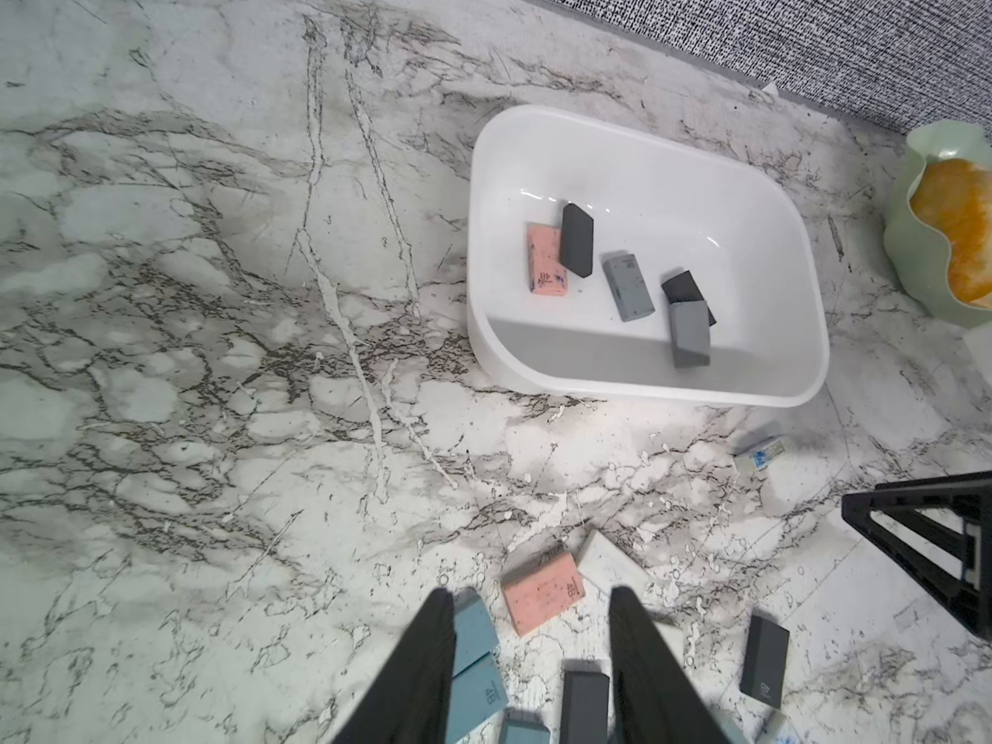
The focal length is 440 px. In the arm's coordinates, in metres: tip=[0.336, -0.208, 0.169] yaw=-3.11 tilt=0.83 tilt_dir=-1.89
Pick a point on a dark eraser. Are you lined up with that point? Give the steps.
Dark eraser: at (578, 223)
Going straight down, the gripper lands at: (422, 546)
Offset right in the image ≈ 0.090 m
Offset up in the image ≈ 0.193 m
Image right, in the arm's axes = (cos(yaw), sin(yaw)) = (cos(-3.11), sin(-3.11)) = (-1.000, -0.032)
Image up, in the arm's axes = (-sin(yaw), cos(yaw)) = (0.032, -1.000)
Move = offset right × image right + offset up × image up = 0.090 × (-1.000, -0.032) + 0.193 × (0.032, -1.000) = (-0.084, -0.196) m
New position = tip + move = (0.336, -0.208) + (-0.084, -0.196) = (0.252, -0.404) m
Length of the move = √((-0.084)² + (-0.196)²) = 0.213 m
Lined up (within 0.02 m)? 0.213 ≥ 0.02, so no
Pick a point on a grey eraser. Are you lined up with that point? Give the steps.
Grey eraser: at (634, 304)
Going straight down, the gripper lands at: (422, 546)
Offset right in the image ≈ 0.135 m
Offset up in the image ≈ 0.145 m
Image right, in the arm's axes = (cos(yaw), sin(yaw)) = (cos(-3.11), sin(-3.11)) = (-1.000, -0.032)
Image up, in the arm's axes = (-sin(yaw), cos(yaw)) = (0.032, -1.000)
Move = offset right × image right + offset up × image up = 0.135 × (-1.000, -0.032) + 0.145 × (0.032, -1.000) = (-0.130, -0.149) m
New position = tip + move = (0.336, -0.208) + (-0.130, -0.149) = (0.206, -0.357) m
Length of the move = √((-0.130)² + (-0.149)²) = 0.198 m
Lined up (within 0.02 m)? 0.198 ≥ 0.02, so no
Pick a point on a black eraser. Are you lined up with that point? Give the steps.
Black eraser: at (682, 291)
Going straight down, the gripper lands at: (422, 546)
Offset right in the image ≈ 0.176 m
Offset up in the image ≈ 0.161 m
Image right, in the arm's axes = (cos(yaw), sin(yaw)) = (cos(-3.11), sin(-3.11)) = (-1.000, -0.032)
Image up, in the arm's axes = (-sin(yaw), cos(yaw)) = (0.032, -1.000)
Move = offset right × image right + offset up × image up = 0.176 × (-1.000, -0.032) + 0.161 × (0.032, -1.000) = (-0.171, -0.167) m
New position = tip + move = (0.336, -0.208) + (-0.171, -0.167) = (0.165, -0.375) m
Length of the move = √((-0.171)² + (-0.167)²) = 0.239 m
Lined up (within 0.02 m)? 0.239 ≥ 0.02, so no
